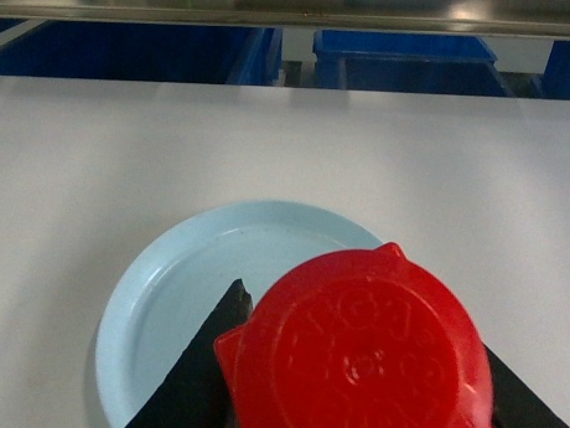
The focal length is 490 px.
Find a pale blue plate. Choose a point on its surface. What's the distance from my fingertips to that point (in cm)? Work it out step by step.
Where the fingertips would meet: at (332, 297), depth ≈ 10.1 cm
Pale blue plate: at (250, 242), depth ≈ 33.0 cm
Forward = object depth - fingertip depth = 33.0 - 10.1 = 22.9 cm
Right of the fingertips ≈ -3.4 cm
Down from the fingertips ≈ 1.5 cm
Straight-line distance = sqrt(forward^2 + right^2 + down^2) = sqrt(22.9^2 + (-3.4)^2 + 1.5^2) = 23.2 cm
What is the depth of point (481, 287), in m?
0.319
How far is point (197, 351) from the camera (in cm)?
6.9
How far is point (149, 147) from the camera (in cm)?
41.3
